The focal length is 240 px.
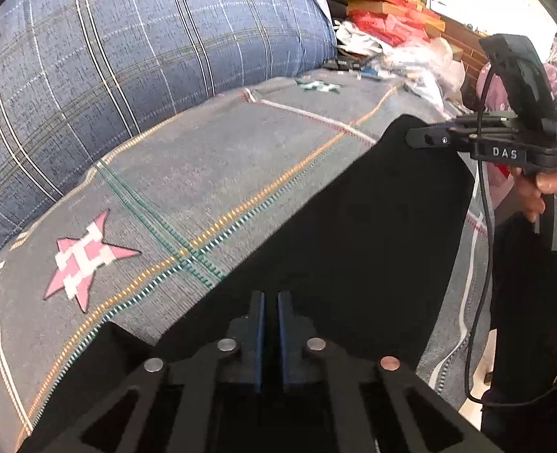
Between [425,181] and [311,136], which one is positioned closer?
[425,181]

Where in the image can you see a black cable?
(489,268)

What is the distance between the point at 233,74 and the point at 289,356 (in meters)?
0.440

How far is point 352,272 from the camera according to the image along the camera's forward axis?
0.141 meters

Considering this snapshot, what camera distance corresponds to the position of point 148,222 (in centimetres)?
17.0

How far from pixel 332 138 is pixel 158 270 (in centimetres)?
22.5

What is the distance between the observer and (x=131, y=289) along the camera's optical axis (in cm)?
13.4

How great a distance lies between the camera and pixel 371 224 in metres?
0.164

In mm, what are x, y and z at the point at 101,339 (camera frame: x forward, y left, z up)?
(92, 97, -62)

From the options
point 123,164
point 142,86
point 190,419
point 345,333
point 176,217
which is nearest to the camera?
point 190,419

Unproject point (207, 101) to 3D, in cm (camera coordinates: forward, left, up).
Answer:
(32.9, 11.3, 20.2)

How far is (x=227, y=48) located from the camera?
1.056 ft

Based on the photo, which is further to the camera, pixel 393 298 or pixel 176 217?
pixel 176 217

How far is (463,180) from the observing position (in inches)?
7.32

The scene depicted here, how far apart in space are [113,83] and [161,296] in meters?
0.289

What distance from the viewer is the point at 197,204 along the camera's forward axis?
18.3 cm

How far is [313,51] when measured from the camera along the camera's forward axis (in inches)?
19.36

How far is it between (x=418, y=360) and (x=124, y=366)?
16.9cm
